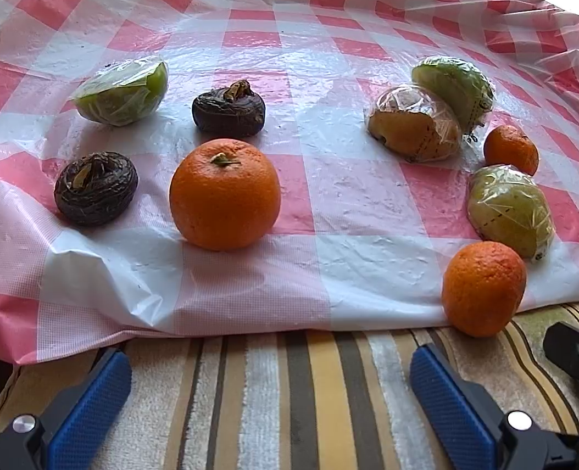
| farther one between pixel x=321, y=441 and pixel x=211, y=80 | pixel x=211, y=80 |
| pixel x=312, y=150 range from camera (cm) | 18.6 |
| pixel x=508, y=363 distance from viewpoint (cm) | 11.1 |
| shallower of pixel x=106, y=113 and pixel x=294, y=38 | pixel x=106, y=113 |
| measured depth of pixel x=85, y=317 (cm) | 10.3 |
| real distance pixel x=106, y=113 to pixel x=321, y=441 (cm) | 18.9 |
